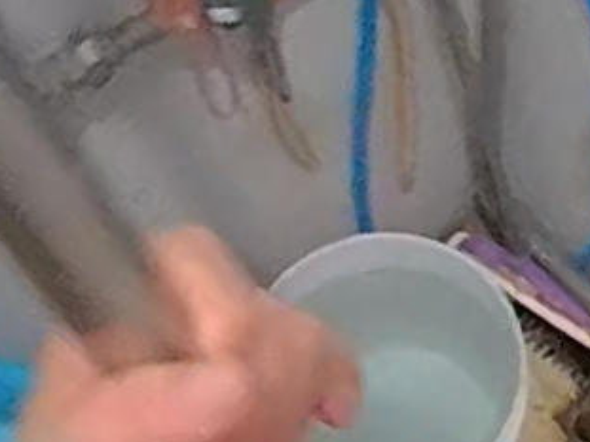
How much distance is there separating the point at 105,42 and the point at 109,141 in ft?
0.536

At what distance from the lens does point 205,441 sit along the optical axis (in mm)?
249

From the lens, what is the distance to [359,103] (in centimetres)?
117.5

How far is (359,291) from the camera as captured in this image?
1195 mm

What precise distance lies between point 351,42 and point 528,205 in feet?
1.347

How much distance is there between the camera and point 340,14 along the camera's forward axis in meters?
1.065

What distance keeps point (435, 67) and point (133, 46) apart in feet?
1.322

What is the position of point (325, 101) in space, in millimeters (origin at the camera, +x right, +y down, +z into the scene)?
(32, -126, 1153)

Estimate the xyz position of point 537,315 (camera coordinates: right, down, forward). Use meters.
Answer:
(0.324, 0.127, 1.455)

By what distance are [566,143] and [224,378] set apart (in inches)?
45.37

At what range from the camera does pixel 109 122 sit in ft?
3.263

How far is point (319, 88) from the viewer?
1.132 meters

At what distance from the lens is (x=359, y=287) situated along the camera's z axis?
3.922ft

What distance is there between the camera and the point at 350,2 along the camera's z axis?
1059 millimetres

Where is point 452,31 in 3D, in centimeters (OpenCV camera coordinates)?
(16.5, -20.0, 114.0)

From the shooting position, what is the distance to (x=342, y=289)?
1198 mm

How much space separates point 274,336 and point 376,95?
933 millimetres
